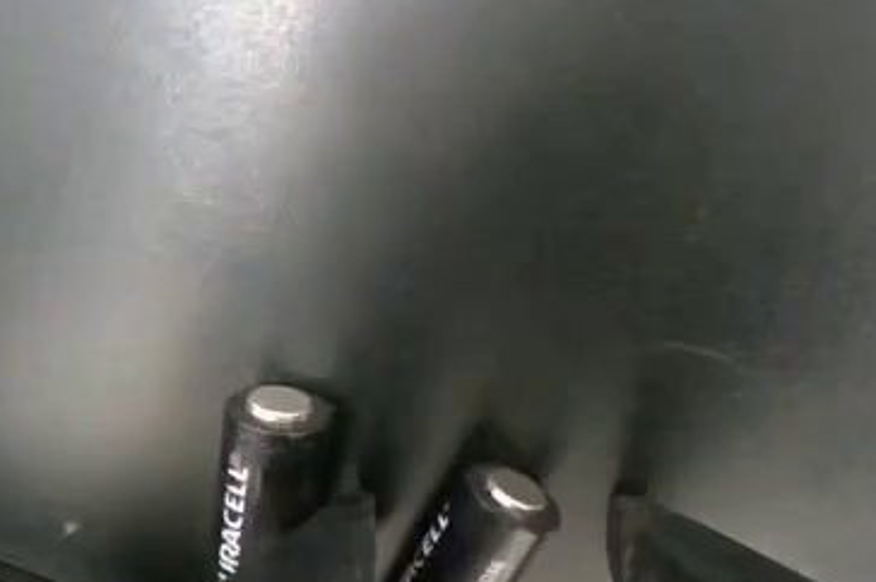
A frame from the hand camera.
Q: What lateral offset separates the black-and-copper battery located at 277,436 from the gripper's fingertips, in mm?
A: left by 27 millimeters
